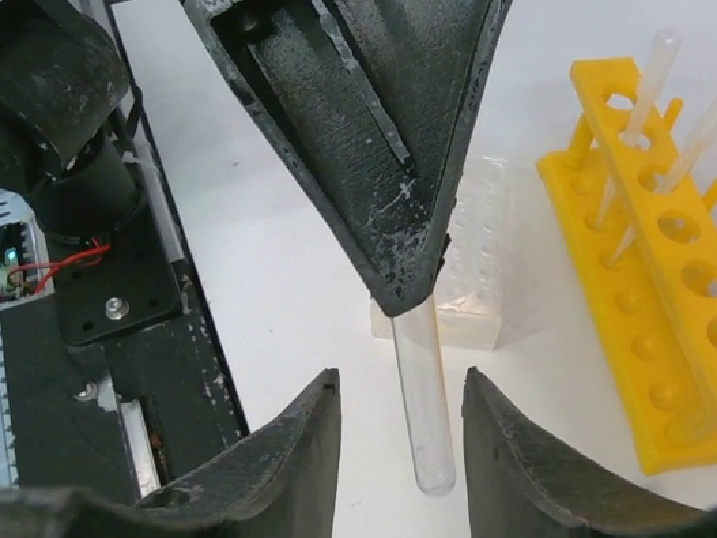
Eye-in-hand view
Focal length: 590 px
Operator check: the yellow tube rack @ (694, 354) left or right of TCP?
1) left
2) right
2

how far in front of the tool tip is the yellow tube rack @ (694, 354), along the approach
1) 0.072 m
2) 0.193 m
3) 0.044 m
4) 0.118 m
1

